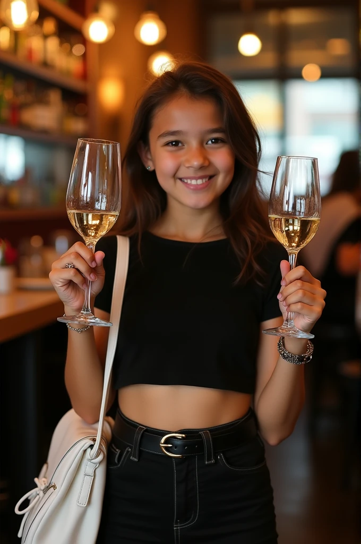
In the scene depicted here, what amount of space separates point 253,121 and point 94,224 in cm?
57

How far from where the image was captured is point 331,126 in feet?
31.3

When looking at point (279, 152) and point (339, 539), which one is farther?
point (279, 152)

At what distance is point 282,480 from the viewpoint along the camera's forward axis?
354 centimetres

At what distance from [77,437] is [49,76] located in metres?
3.35

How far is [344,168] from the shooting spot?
4840 mm

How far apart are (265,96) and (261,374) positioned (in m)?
8.34

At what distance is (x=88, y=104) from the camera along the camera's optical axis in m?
5.12

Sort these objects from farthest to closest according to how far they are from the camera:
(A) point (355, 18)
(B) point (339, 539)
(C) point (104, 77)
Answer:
(A) point (355, 18) > (C) point (104, 77) > (B) point (339, 539)

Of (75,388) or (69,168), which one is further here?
(69,168)

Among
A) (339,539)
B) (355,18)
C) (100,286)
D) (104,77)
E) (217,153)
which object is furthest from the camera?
(355,18)

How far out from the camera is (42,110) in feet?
14.0

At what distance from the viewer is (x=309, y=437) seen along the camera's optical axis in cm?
428

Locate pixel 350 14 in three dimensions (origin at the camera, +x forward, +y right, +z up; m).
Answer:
(9.13, 2.25, 3.43)

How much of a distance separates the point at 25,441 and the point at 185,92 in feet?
4.67

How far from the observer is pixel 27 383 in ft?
7.96

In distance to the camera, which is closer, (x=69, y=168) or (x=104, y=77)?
(x=69, y=168)

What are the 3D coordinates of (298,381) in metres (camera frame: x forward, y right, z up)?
(1.43, 0.24, -0.23)

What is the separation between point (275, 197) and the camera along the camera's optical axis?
4.03ft

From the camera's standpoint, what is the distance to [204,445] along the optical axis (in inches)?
53.8

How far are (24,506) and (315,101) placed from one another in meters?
8.10

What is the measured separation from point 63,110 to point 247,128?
11.4 ft

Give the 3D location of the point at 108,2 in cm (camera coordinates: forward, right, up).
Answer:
(571, -60, 224)
